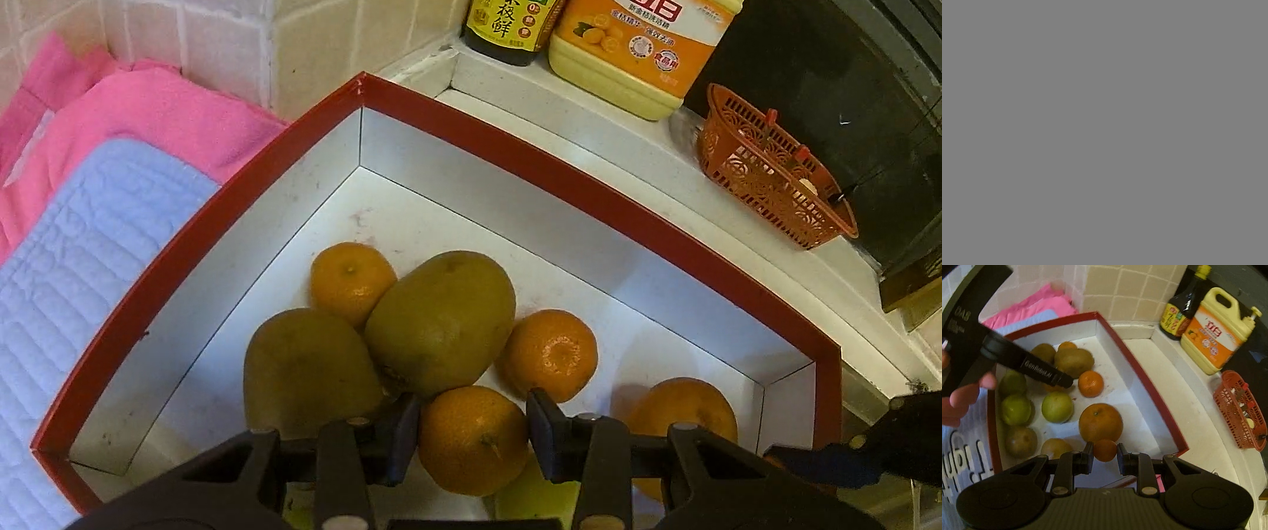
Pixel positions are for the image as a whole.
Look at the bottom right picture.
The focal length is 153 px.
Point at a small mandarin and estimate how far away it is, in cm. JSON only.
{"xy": [1105, 449], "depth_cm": 12.5}
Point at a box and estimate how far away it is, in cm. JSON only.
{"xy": [1145, 391], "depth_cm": 21.2}
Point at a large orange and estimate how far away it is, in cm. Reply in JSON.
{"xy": [1100, 422], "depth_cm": 17.7}
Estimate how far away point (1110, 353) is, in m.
0.283
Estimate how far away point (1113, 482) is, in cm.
18.9
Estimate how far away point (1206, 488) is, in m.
0.050
